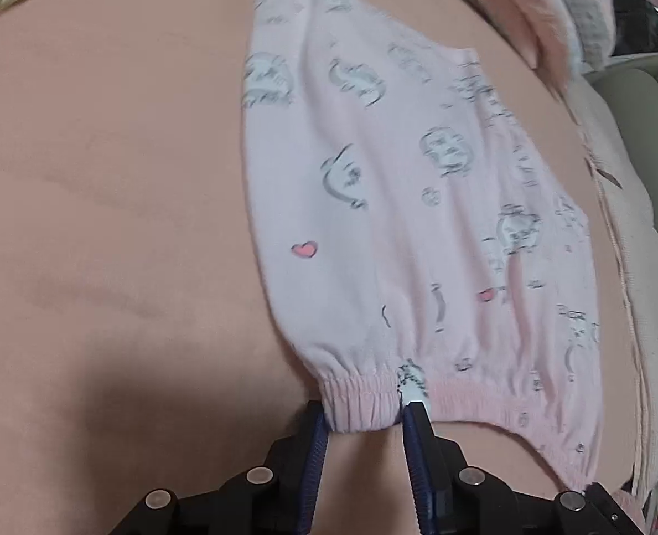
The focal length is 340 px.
For this image, determine the depth of the point at (153, 479).
A. 9.9 cm B. 15.8 cm
A
Report the depth value at the point at (333, 134).
A. 33.7 cm B. 66.5 cm C. 17.1 cm
C
The point at (115, 196) closer than 23 cm to the lens?
A. No B. Yes
B
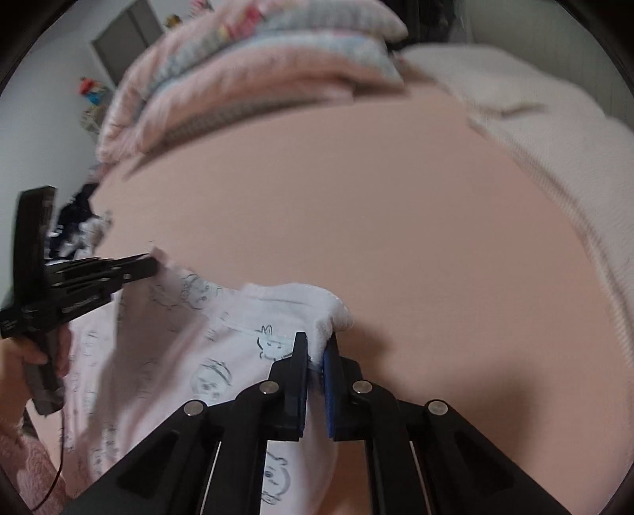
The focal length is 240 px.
For this image, determine the depth of the point at (224, 241).
A. 81.2 cm B. 43.3 cm C. 12.4 cm D. 23.1 cm
D
Report the depth value at the point at (248, 258).
A. 10.0 cm B. 20.8 cm
B
The point at (431, 315) closer than 20 cm to the lens?
A. No B. Yes
B
